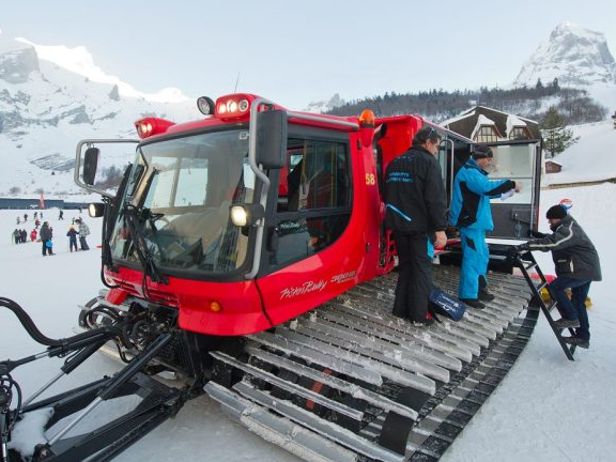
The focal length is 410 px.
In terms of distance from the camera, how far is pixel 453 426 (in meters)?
3.13

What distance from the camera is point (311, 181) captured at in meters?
3.51

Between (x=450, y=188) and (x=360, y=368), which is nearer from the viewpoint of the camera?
(x=360, y=368)

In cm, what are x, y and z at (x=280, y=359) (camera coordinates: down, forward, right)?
(97, 312, -20)

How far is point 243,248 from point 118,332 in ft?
3.79

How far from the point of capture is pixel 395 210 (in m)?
3.61

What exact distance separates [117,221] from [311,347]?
2.23 m

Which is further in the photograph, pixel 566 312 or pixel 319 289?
pixel 566 312

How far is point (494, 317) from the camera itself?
4.05 m

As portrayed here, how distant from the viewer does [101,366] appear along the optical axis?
4679 mm

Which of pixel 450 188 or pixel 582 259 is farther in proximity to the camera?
pixel 450 188

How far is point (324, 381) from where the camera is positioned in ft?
9.34

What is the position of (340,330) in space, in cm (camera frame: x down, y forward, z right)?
(83, 340, 28)

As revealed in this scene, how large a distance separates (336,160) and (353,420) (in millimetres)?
2150

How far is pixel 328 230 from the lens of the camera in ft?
11.9

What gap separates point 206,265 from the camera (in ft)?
10.1

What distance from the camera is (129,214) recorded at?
3460 millimetres

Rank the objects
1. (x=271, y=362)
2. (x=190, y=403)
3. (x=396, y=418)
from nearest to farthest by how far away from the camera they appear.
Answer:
1. (x=396, y=418)
2. (x=271, y=362)
3. (x=190, y=403)

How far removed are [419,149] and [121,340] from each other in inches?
116

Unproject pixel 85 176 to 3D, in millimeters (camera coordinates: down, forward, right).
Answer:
(-524, 4110, -2132)

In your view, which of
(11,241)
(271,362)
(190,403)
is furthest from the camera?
(11,241)

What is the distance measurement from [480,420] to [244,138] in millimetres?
3077

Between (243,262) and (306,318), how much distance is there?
1060 millimetres
